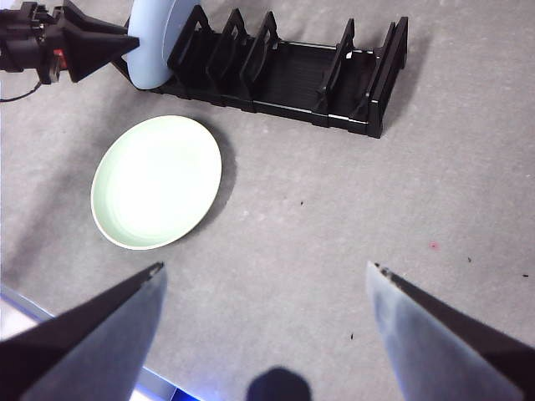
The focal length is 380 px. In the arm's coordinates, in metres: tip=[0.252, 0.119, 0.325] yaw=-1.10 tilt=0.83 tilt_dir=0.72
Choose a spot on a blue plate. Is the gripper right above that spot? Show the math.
Blue plate: pixel (158, 38)
Where the gripper would land: (345, 337)
Error right in the picture ≈ -0.195 m
Error up in the picture ≈ 0.344 m
Picture right, in the arm's axes = (cos(yaw), sin(yaw)) = (cos(-1.10), sin(-1.10)) = (0.454, -0.891)
Picture up, in the arm's axes = (-sin(yaw), cos(yaw)) = (0.891, 0.454)
Move = error right × picture right + error up × picture up = -0.195 × (0.454, -0.891) + 0.344 × (0.891, 0.454) = (0.218, 0.330) m
New position = tip + move = (0.252, 0.119) + (0.218, 0.330) = (0.470, 0.449) m
Distance to move = √(0.218² + 0.330²) = 0.396 m
Lined up (within 0.02 m)? 0.396 ≥ 0.02, so no
